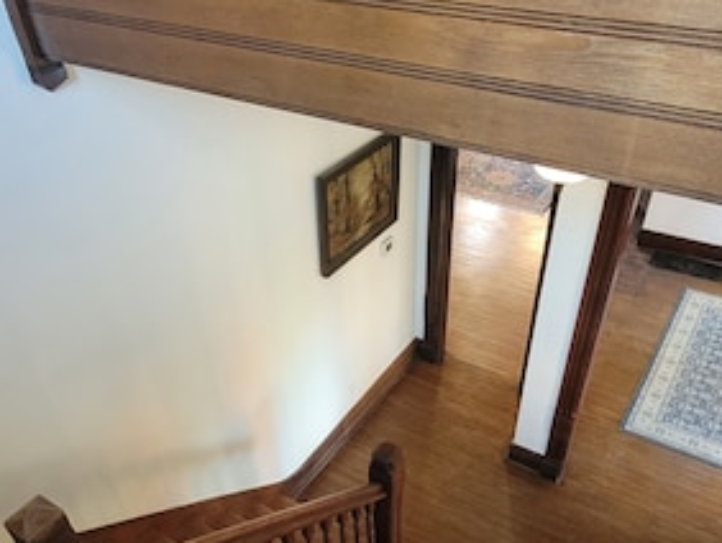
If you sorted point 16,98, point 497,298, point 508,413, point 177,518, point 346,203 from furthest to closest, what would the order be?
1. point 497,298
2. point 508,413
3. point 346,203
4. point 177,518
5. point 16,98

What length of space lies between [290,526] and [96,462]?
936 millimetres

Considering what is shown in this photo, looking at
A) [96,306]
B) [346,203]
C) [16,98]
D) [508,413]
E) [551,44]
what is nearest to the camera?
[551,44]

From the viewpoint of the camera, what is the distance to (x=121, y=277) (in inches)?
85.3

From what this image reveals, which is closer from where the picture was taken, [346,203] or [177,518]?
[177,518]

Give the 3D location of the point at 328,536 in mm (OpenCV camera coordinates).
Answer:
(-104, 888, 1993)

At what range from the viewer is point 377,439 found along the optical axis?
13.1 feet

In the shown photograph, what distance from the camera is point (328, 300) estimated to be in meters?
3.41

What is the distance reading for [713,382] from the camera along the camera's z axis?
416 cm

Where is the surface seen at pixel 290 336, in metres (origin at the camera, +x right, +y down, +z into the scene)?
(-0.35, 0.35, 3.17)

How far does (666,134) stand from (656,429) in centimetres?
342

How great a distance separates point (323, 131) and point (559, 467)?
7.47 feet

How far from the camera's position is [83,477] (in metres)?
2.19

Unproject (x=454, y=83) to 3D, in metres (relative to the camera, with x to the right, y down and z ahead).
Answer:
(0.16, -0.31, 1.12)

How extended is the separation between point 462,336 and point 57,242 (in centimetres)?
330

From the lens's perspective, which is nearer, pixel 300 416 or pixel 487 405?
pixel 300 416

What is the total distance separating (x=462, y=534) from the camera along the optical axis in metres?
3.34

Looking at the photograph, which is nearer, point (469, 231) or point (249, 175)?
point (249, 175)

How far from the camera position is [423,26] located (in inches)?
43.8

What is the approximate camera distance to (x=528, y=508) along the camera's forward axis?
345 centimetres

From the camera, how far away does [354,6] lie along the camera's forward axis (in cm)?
116

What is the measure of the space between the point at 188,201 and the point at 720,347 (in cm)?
397

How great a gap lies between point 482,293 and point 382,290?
4.79 ft
